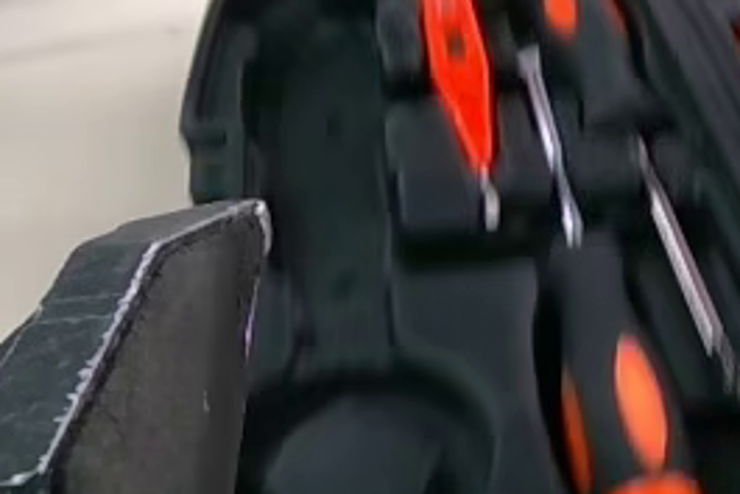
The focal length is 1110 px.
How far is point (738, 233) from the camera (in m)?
0.277
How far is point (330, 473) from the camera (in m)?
0.226
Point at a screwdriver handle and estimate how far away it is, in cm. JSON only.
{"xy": [621, 420], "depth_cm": 23.0}
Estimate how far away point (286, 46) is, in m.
0.358
